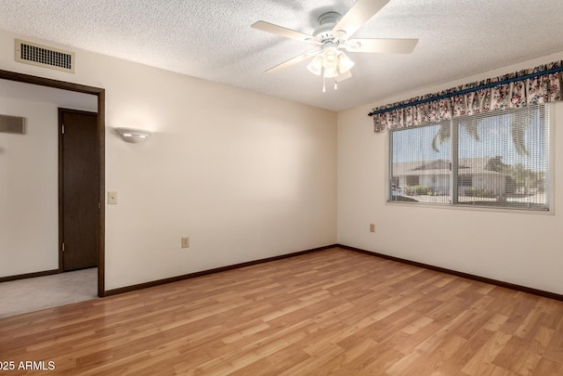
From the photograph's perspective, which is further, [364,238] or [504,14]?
[364,238]

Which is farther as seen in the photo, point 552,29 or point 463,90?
point 463,90

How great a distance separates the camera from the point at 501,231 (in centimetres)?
298

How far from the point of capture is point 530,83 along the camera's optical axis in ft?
8.93

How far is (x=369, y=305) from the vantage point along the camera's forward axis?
2.52 metres

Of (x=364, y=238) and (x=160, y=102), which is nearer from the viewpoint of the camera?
(x=160, y=102)

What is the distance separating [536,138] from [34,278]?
6021 mm

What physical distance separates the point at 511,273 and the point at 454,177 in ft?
3.96

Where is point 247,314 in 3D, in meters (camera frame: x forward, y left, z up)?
(2.37, 0.29, -1.09)

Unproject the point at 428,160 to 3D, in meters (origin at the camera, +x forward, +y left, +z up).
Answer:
(3.70, -2.03, 0.39)

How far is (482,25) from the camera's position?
2168 millimetres

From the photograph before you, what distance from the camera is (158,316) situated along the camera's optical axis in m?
2.35

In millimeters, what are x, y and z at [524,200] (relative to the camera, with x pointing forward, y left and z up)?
(2870, -2611, -138)

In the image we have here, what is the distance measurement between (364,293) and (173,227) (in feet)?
7.36

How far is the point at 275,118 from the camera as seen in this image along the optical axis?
4.07 m

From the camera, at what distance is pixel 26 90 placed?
10.4 ft

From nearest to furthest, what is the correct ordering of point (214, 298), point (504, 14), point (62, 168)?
1. point (504, 14)
2. point (214, 298)
3. point (62, 168)

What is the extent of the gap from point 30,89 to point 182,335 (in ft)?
10.7

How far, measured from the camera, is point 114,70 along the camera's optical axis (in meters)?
2.80

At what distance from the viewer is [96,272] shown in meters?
3.75

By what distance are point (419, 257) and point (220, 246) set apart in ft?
8.88

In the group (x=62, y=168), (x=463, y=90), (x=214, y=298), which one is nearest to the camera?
(x=214, y=298)

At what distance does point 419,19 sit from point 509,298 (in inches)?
108
